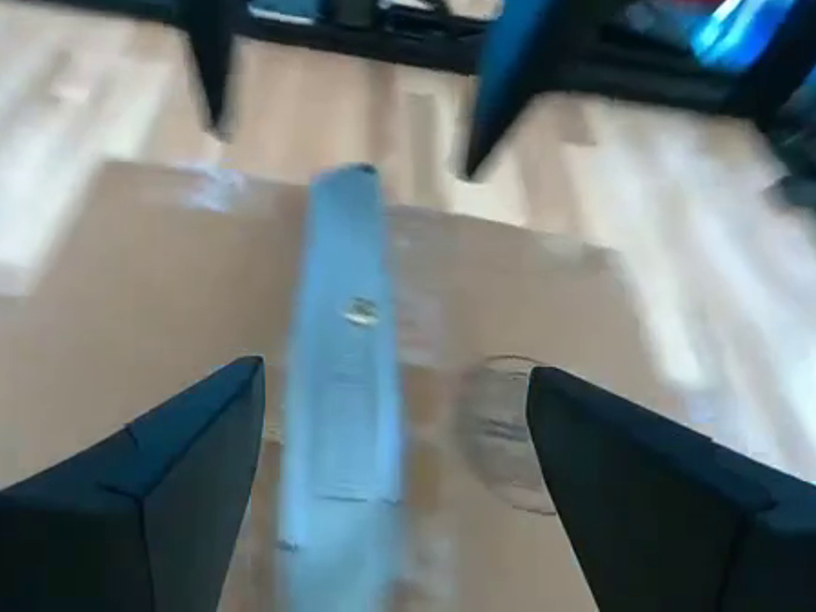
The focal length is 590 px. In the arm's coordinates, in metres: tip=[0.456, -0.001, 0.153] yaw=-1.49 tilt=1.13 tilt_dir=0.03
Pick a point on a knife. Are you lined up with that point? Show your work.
Knife: at (342, 358)
Going straight down, the gripper lands at: (367, 491)
Error right in the picture ~ -0.007 m
Error up in the picture ~ 0.034 m
Picture right, in the arm's axes = (cos(yaw), sin(yaw)) = (cos(-1.49), sin(-1.49)) = (0.081, -0.997)
Picture up, in the arm's axes = (-sin(yaw), cos(yaw)) = (0.997, 0.081)
Move = error right * picture right + error up * picture up = -0.007 * (0.081, -0.997) + 0.034 * (0.997, 0.081) = (0.033, 0.010) m
Target = tip + move = (0.456, -0.001) + (0.033, 0.010) = (0.489, 0.009) m
Length of the move = sqrt(0.033**2 + 0.010**2) = 0.034 m
Lined up (within 0.02 m)? 0.034 >= 0.02, so no
